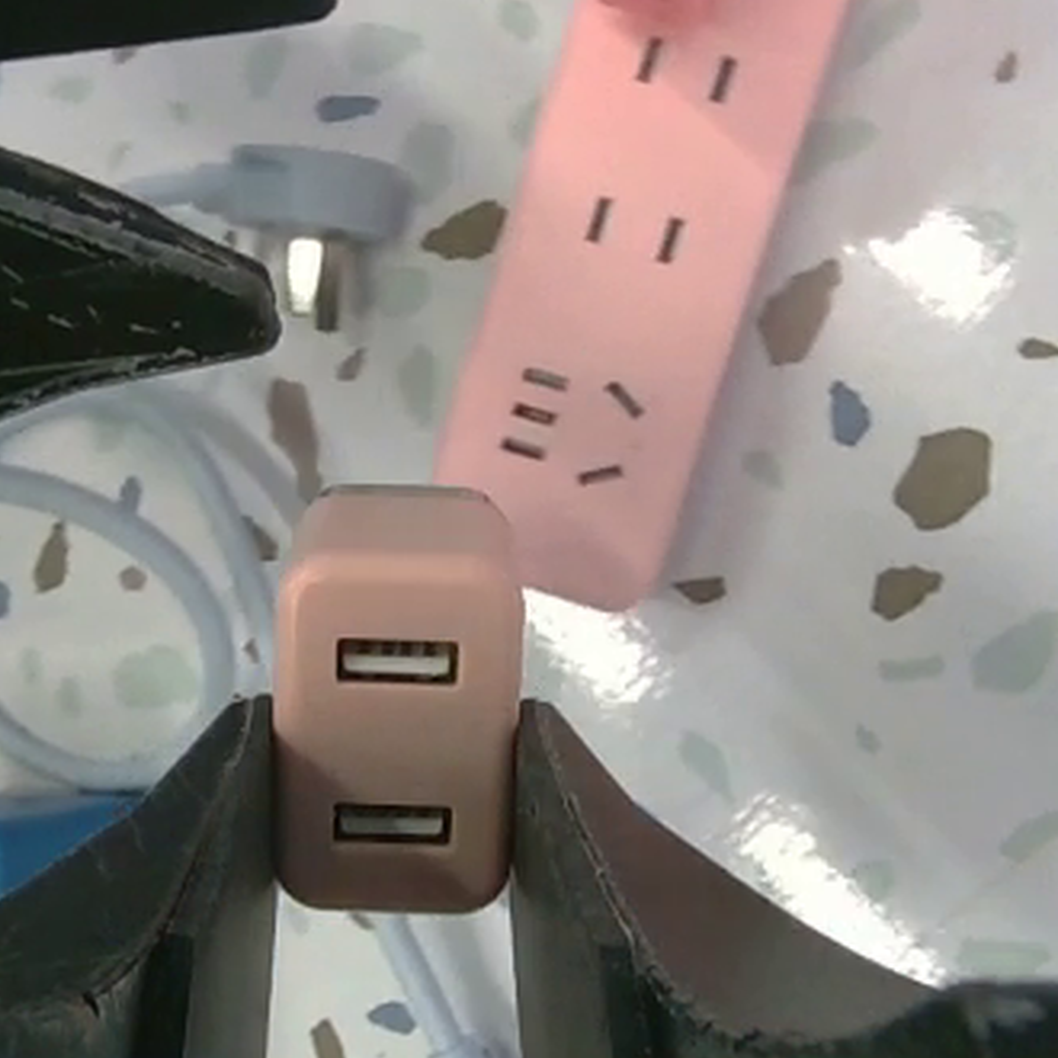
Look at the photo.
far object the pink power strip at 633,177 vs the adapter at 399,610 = The pink power strip
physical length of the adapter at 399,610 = 4.7 cm
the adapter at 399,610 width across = 2.5 cm
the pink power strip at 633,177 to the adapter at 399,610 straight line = 12.1 cm
